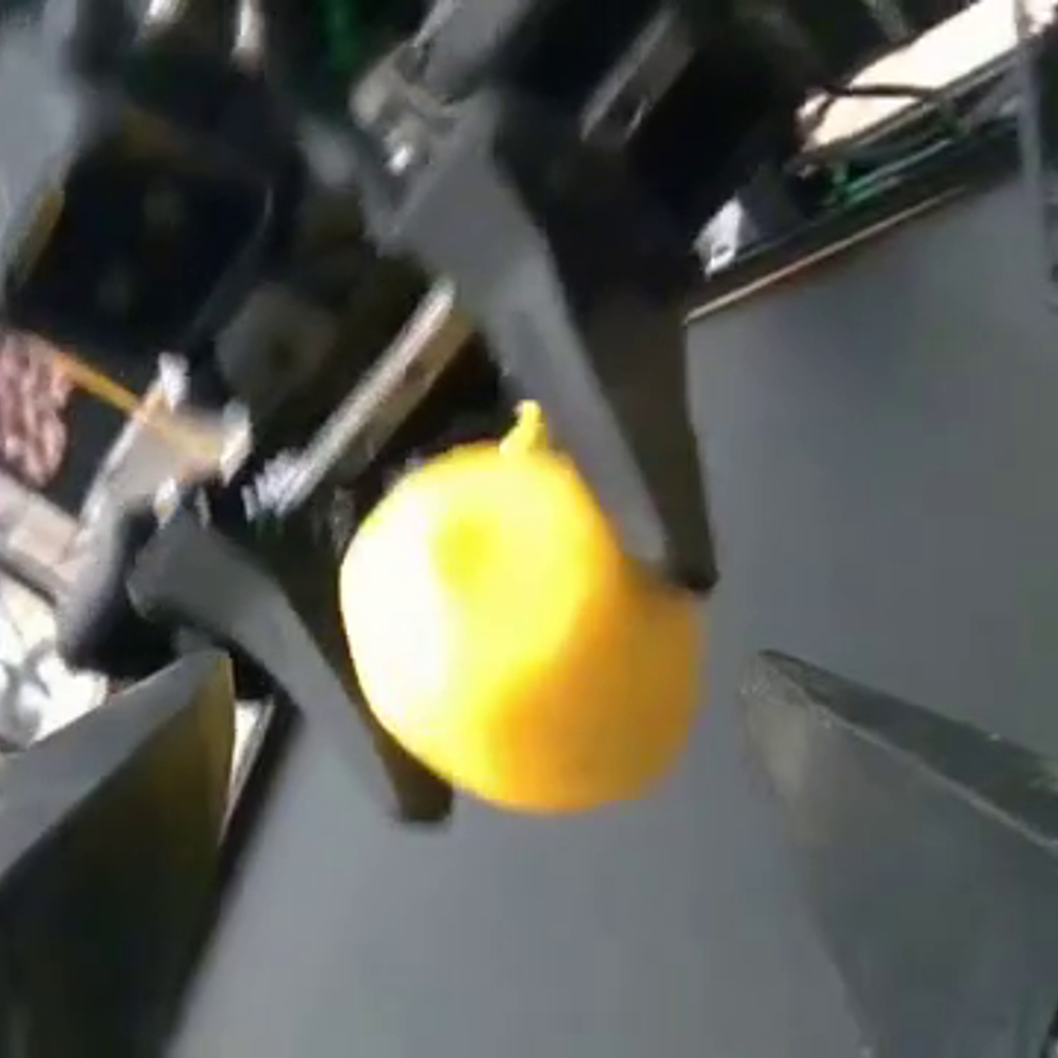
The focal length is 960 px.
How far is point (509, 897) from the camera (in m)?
0.43
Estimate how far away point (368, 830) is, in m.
0.54
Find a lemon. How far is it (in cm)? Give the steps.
Location: (518, 636)
Edge pixels: (400, 741), (619, 553)
Apparent span = sqrt((619 - 400)^2 + (741 - 553)^2) = 289 px
Actual span ≈ 4.1 cm
Depth = focal length * actual span / apparent span = 960 * 4.1 / 289 = 13.6 cm
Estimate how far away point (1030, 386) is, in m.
0.39
